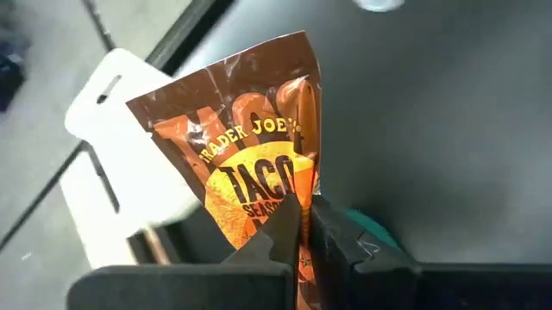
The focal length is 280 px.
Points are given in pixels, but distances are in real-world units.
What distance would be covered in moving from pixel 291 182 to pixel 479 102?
23.1 cm

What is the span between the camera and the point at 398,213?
266mm

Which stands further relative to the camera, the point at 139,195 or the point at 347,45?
the point at 139,195

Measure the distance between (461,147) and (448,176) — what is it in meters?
0.028

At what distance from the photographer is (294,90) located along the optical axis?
0.312 feet

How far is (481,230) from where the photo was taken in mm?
236

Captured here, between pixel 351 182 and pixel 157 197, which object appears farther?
pixel 157 197

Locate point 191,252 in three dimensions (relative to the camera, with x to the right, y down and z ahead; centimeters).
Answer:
(-11.5, 12.7, 37.0)

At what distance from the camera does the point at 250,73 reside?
9.9 cm

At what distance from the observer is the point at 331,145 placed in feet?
0.983

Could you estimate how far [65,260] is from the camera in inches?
19.92

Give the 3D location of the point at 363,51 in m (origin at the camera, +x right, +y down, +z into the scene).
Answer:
(0.089, -0.112, 0.292)

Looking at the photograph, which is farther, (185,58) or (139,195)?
(185,58)

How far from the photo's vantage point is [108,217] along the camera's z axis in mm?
448

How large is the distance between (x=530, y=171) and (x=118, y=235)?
0.509 m

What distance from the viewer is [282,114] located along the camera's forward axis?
99mm

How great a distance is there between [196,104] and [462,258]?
257 mm

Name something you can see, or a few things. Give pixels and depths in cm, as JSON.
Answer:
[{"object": "flat orange-brown taco packet", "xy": [251, 164], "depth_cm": 10.8}]
